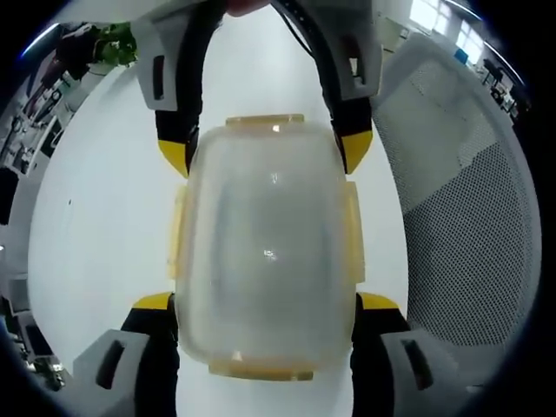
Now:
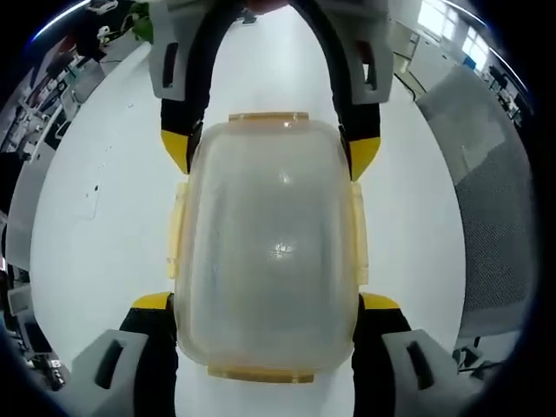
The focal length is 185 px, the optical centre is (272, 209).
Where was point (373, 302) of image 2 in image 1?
on the gripper
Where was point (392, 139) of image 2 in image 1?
hidden
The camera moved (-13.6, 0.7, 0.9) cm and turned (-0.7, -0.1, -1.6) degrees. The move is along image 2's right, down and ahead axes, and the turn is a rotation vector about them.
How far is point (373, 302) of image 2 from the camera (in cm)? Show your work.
Same point in image 1: it moves with the camera, so can't triangulate
Estimated depth ~ 8.4 cm
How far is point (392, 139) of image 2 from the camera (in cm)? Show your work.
Same point in image 1: hidden, so can't triangulate
Estimated depth ~ 20.5 cm
